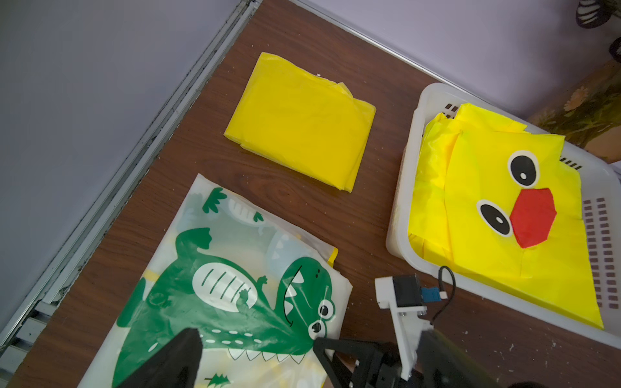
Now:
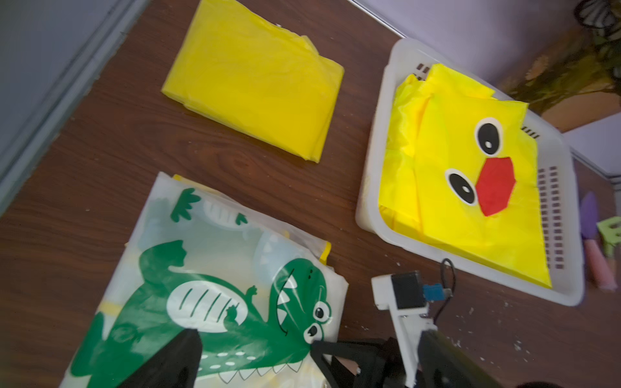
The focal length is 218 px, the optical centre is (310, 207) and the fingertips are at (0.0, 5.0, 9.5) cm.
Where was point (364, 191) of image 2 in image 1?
[394, 219]
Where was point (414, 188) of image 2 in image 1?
[445, 218]
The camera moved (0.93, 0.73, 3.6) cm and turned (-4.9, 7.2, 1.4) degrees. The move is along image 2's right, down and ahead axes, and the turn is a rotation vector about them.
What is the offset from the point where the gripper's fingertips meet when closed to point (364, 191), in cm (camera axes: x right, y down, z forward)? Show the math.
Match in image 1: (394, 219)
Lens distortion: small
Without the rotation = (394, 219) rotated by (4.9, -7.2, -1.4) degrees = (364, 199)
Parallax in y = 199 - 191 = 8 px, too small to triangulate
Estimated depth ≈ 24.7 cm
Right of the camera = (x - centre x) · depth / focal length = (364 - 310) · 24.7 / 218 = 6.1 cm
Down from the camera = (y - centre y) · depth / focal length = (191 - 207) · 24.7 / 218 = -1.8 cm
From the fingertips = (right, down, depth) - fingertips = (6.1, -1.8, 24.7) - (0.0, 5.0, 9.5) = (6.1, -6.8, 15.2) cm
Between the fingers? no
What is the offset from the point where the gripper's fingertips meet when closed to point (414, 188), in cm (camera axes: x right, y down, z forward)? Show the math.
Match in image 1: (445, 218)
Lens distortion: small
Without the rotation = (445, 218) rotated by (4.9, -7.2, -1.4) degrees = (410, 196)
Parallax in y = 196 - 188 = 8 px, too small to triangulate
Estimated depth ≈ 30.0 cm
Right of the camera ≈ 14.4 cm
Down from the camera ≈ -2.4 cm
From the fingertips = (right, down, depth) - fingertips = (14.4, -2.4, 30.0) - (0.0, 5.0, 9.5) = (14.4, -7.4, 20.5) cm
Between the fingers? no
